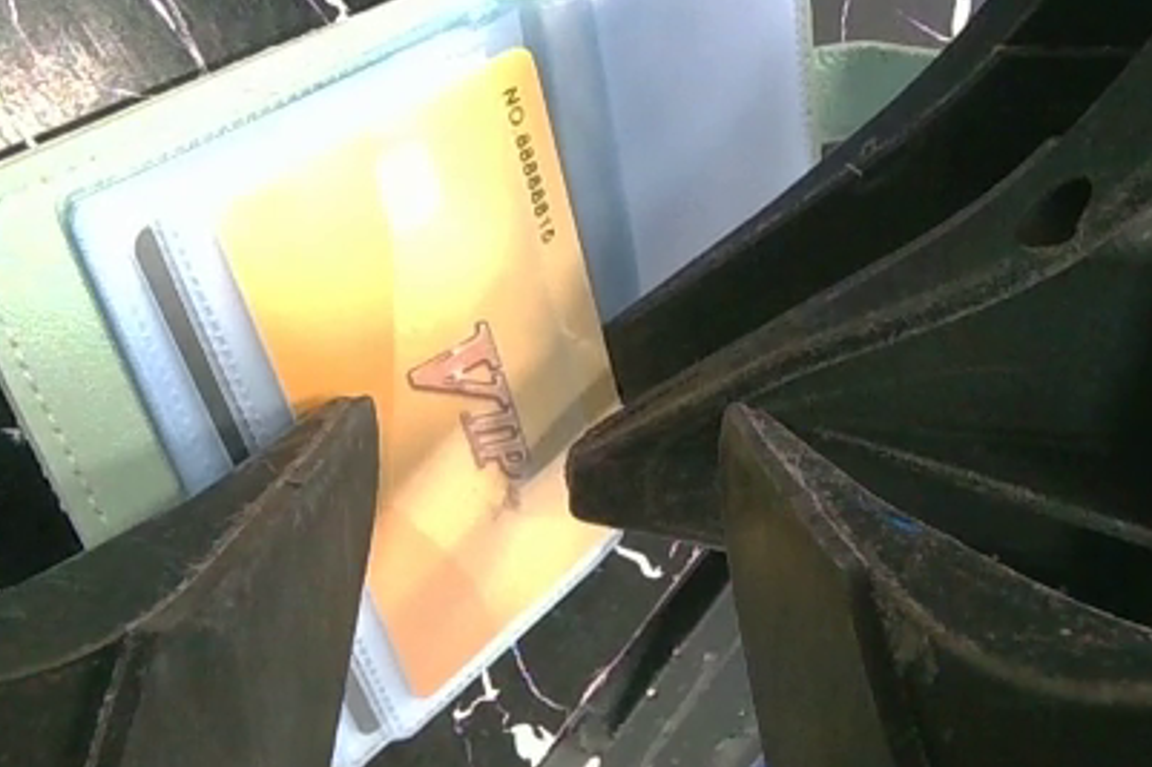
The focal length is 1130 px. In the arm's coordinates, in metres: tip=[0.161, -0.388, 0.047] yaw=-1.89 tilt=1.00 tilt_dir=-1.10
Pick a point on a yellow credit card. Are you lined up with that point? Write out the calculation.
Yellow credit card: pixel (409, 265)
Where the gripper would land if lowered straight down: (434, 398)
Gap right in the picture ≈ -0.002 m
Gap up in the picture ≈ 0.020 m
Picture right, in the arm's axes = (cos(yaw), sin(yaw)) = (cos(-1.89), sin(-1.89)) = (-0.314, -0.949)
Picture up, in the arm's axes = (-sin(yaw), cos(yaw)) = (0.949, -0.314)
Move = gap right × picture right + gap up × picture up = -0.002 × (-0.314, -0.949) + 0.020 × (0.949, -0.314) = (0.020, -0.004) m
Goal = tip + move = (0.161, -0.388) + (0.020, -0.004) = (0.181, -0.392) m
Length of the move = √(0.020² + (-0.004)²) = 0.02040 m
Lined up (within 0.02 m)? 0.02040 ≥ 0.02, so no
